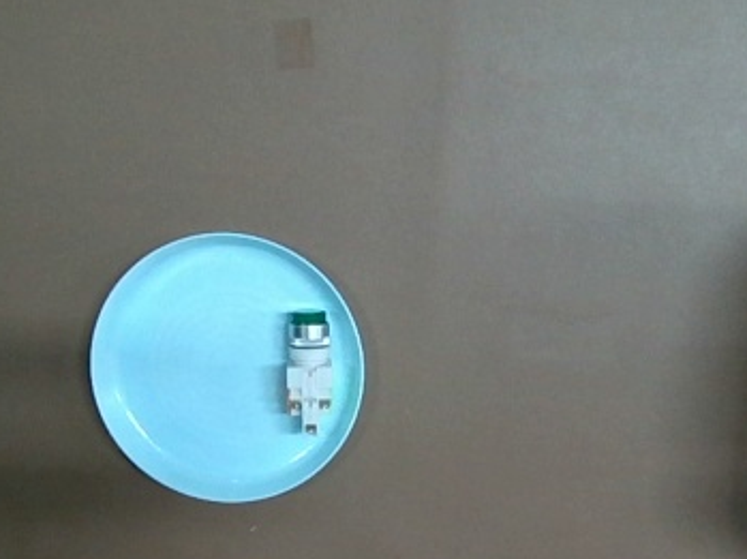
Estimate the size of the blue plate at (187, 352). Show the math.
Actual size ≈ 18.6 cm
Edge pixels: (90, 368), (362, 368)
Size in pixels = 362 - 90 = 272 px
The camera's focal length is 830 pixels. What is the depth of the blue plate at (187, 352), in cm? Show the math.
Depth = focal length · actual size / size in pixels = 830 · 18.6 / 272 = 56.8 cm
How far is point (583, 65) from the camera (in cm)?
52.8
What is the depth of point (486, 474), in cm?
59.2
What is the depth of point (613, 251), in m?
0.555
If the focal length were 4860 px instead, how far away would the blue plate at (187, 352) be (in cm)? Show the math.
Depth = focal length · actual size / size in pixels = 4860 · 18.6 / 272 = 332.3 cm
